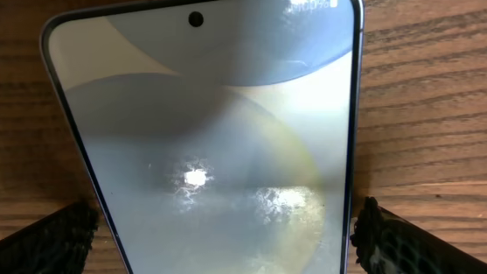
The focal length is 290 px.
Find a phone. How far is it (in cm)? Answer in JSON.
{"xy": [205, 78], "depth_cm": 7.0}
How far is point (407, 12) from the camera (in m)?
0.07
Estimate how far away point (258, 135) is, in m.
0.08
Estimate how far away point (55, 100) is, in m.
0.08
